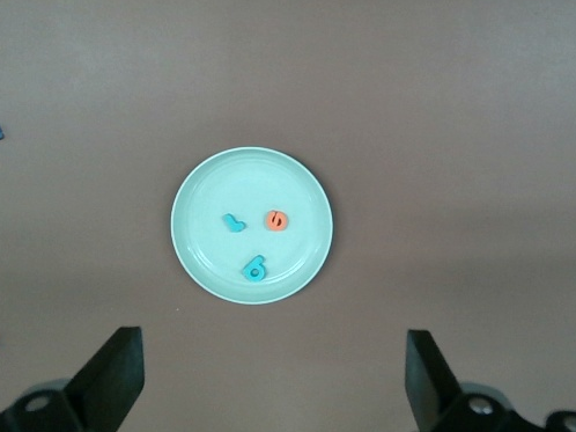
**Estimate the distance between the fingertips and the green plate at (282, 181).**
0.401 m

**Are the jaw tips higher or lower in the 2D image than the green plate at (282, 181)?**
lower

